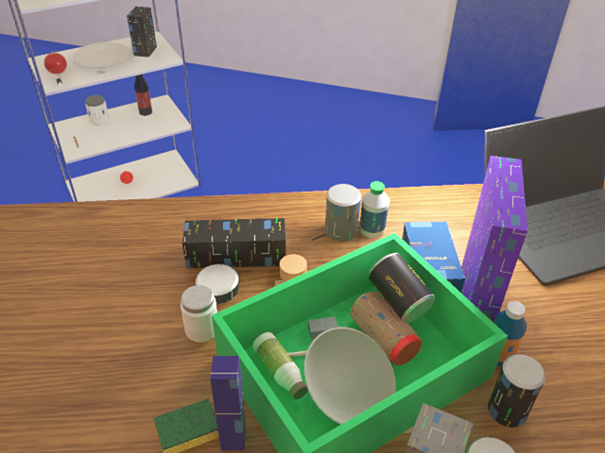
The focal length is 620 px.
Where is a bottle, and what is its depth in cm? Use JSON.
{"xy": [280, 364], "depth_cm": 107.1}
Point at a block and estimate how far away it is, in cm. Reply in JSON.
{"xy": [320, 326], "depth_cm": 116.4}
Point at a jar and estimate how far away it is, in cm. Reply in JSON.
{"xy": [198, 312], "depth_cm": 110.3}
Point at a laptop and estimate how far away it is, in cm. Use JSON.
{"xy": [559, 191], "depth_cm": 146.5}
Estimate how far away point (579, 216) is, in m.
1.426
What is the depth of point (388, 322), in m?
1.111
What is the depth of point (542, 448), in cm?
101.0
